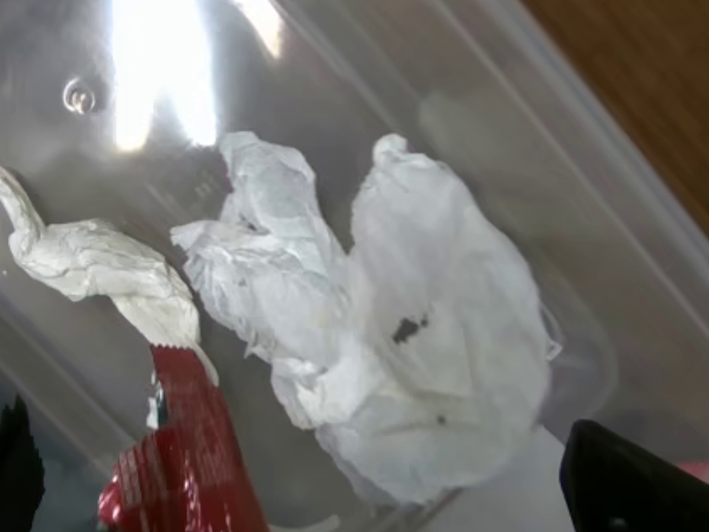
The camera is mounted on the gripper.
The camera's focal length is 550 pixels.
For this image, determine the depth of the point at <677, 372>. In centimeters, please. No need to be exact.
26
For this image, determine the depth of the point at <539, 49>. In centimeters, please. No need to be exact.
23
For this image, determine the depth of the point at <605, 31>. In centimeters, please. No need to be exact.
23
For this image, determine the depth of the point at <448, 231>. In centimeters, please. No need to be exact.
18
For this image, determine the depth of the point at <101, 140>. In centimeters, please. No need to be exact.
20
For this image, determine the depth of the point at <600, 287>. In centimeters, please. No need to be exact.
24
